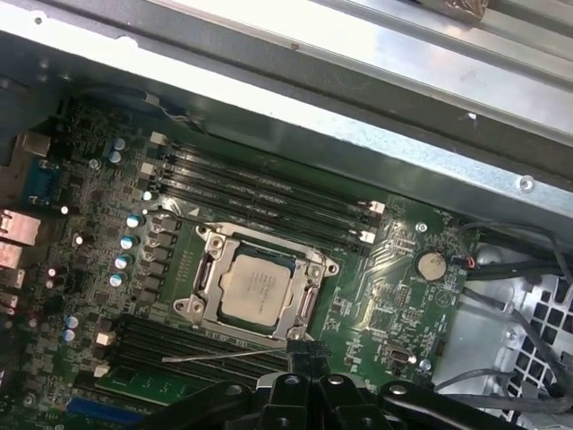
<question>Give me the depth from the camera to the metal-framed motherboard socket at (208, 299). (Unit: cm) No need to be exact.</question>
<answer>24 cm</answer>
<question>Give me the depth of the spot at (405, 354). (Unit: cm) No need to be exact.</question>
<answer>25 cm</answer>
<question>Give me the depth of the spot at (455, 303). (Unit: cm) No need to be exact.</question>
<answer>26 cm</answer>
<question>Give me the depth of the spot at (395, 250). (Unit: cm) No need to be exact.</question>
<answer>25 cm</answer>
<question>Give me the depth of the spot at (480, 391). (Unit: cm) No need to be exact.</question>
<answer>28 cm</answer>
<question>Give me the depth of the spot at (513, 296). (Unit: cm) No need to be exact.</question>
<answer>28 cm</answer>
